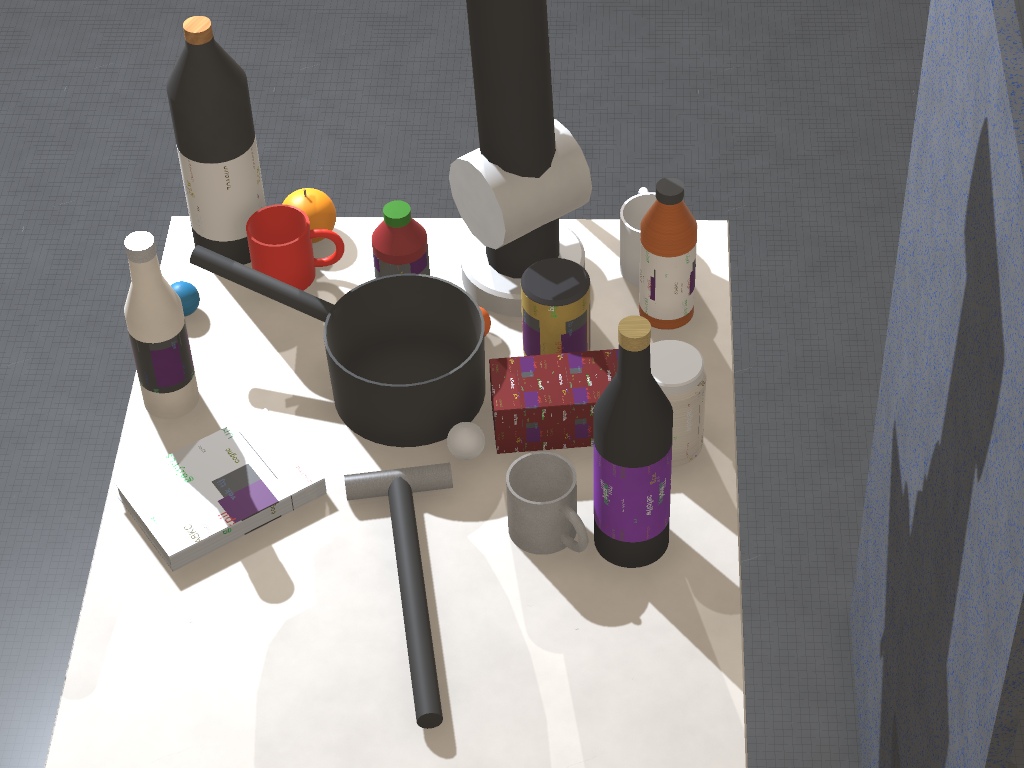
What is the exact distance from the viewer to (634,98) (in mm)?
3900

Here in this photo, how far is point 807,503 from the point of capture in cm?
322.6

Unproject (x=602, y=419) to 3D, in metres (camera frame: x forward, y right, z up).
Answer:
(2.060, 0.085, -0.034)

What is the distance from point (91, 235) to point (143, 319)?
149.3 centimetres

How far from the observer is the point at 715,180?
373.8 centimetres

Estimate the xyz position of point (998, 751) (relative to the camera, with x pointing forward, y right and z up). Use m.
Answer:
(1.893, 0.422, -0.319)

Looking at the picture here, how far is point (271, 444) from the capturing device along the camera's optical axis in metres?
2.284

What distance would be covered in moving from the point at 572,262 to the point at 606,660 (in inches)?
18.14

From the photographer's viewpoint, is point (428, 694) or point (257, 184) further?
point (257, 184)

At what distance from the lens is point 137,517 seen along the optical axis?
88.23 inches

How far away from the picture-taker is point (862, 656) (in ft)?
9.538

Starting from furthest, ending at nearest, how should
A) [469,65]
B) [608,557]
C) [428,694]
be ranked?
[469,65] → [608,557] → [428,694]

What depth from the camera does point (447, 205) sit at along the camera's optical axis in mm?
3714

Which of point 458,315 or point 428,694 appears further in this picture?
point 458,315

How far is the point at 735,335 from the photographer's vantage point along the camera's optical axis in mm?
3475

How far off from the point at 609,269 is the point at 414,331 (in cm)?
24.4

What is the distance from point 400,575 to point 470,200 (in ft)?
1.468
